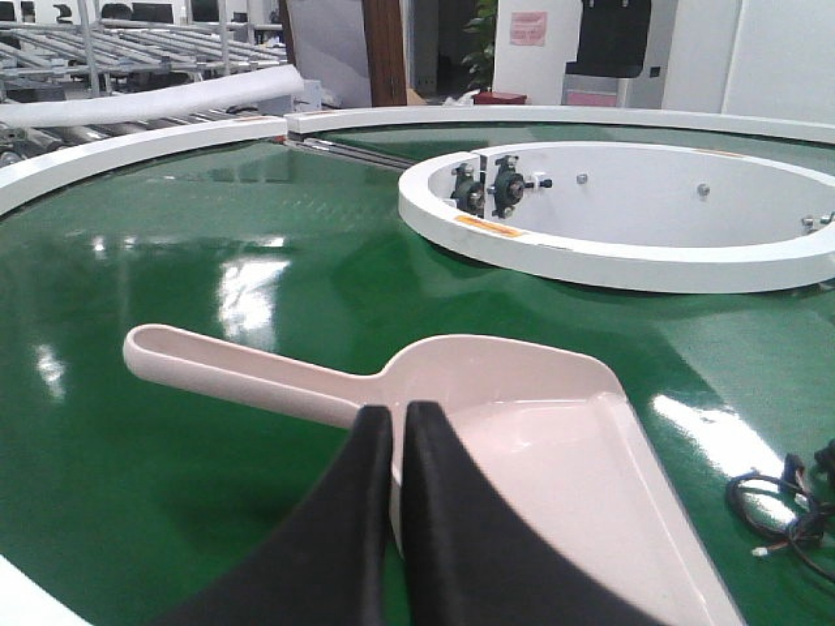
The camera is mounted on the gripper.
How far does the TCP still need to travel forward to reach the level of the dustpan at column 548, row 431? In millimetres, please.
228
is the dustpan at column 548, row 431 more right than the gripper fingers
Yes.
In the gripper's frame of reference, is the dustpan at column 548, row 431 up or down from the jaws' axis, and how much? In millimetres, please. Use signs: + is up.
-154
